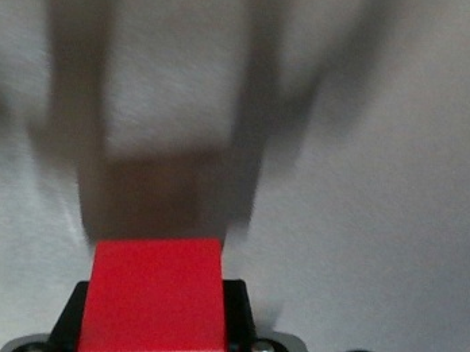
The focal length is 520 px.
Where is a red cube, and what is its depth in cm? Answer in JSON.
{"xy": [155, 328], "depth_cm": 12.4}
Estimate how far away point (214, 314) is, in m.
0.128
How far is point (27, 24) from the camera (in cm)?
13.0
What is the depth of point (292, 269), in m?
0.199
